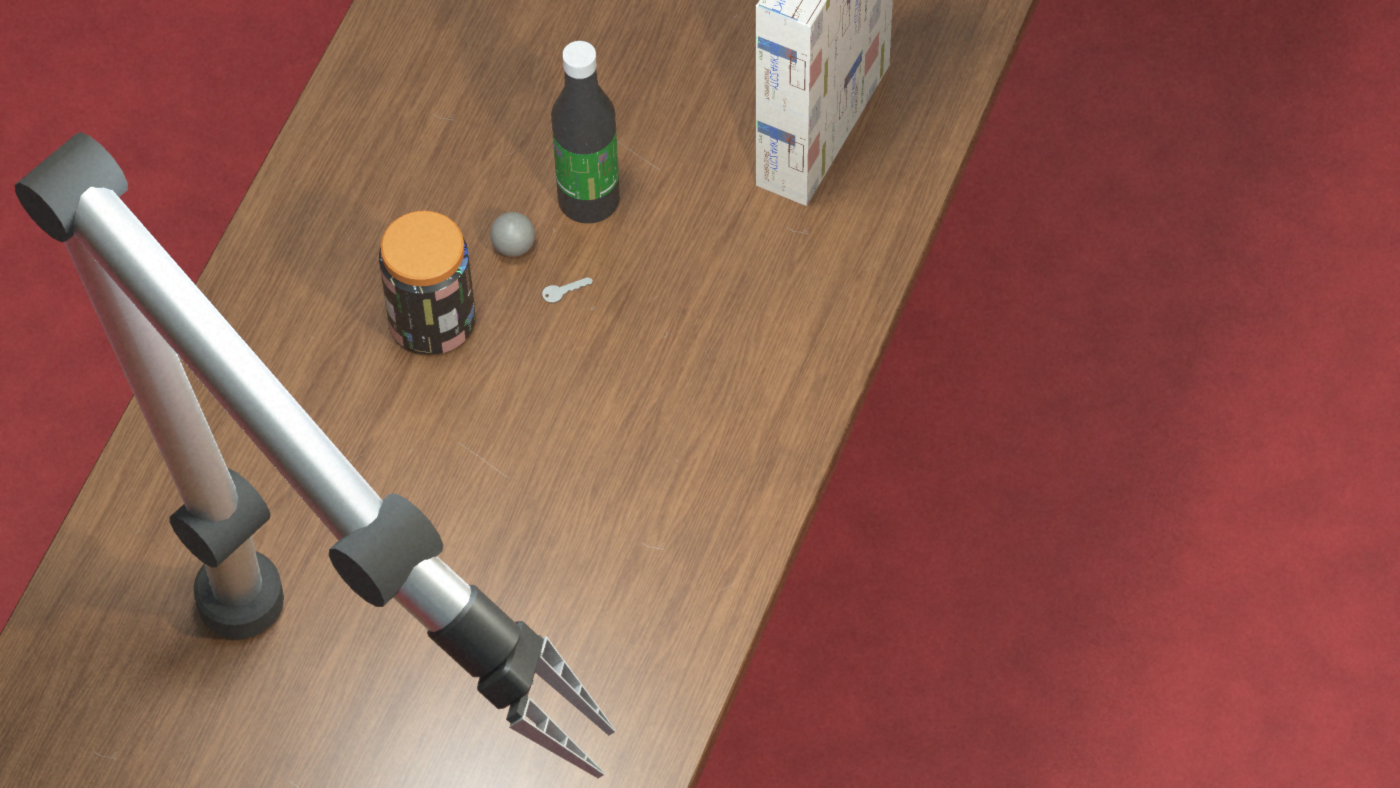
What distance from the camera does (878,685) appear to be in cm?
421.0

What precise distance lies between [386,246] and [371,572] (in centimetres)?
67.1

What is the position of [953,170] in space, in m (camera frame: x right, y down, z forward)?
(0.246, -0.217, 3.601)

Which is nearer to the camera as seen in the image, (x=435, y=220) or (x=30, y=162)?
(x=435, y=220)

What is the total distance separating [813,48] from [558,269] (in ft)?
1.154

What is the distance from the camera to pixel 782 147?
3518 millimetres

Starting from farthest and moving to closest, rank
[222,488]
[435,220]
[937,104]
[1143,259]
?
[1143,259]
[937,104]
[435,220]
[222,488]

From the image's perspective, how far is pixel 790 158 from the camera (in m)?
3.526

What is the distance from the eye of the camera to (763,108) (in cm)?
348.0

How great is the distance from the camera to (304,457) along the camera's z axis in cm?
282.7

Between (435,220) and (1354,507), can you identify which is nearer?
(435,220)

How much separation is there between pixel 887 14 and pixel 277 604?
2.707 feet

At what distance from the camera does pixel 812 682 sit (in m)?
4.213

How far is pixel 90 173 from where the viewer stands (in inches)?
113.74

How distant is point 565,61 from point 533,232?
21.3 cm

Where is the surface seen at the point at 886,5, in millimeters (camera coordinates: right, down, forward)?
(179, -372, 3562)

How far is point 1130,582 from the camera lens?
4275 mm
